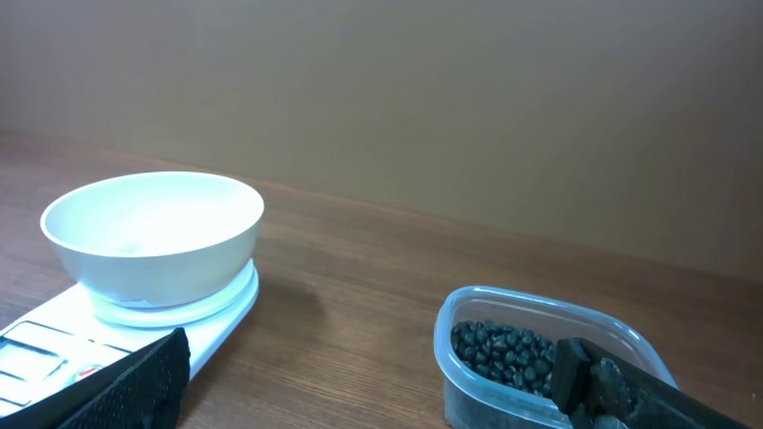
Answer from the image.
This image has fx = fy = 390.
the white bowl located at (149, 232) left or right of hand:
left
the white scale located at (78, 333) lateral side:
left
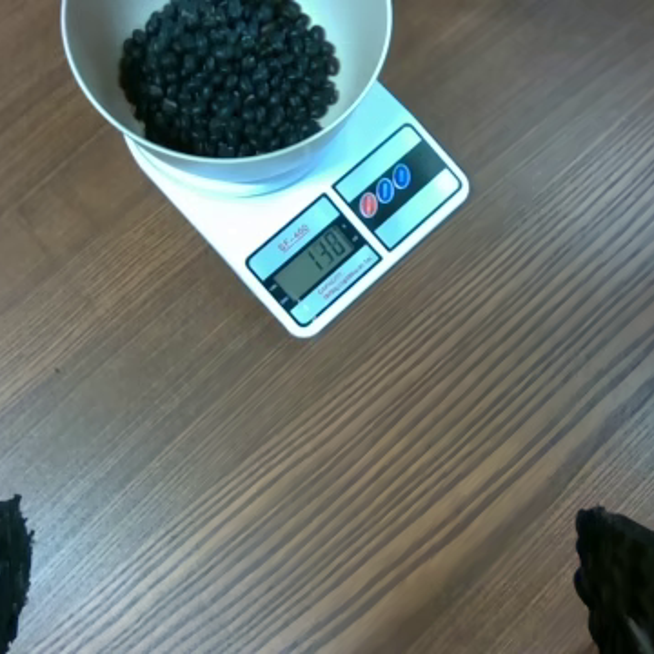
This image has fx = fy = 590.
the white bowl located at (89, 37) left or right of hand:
left
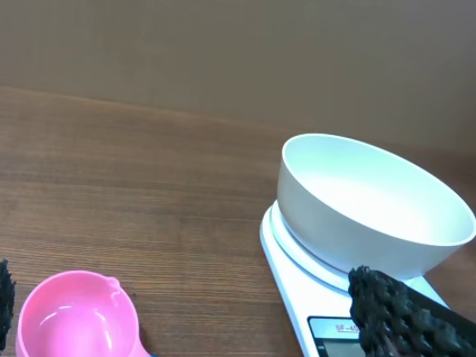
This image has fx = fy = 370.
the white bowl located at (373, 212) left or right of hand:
right
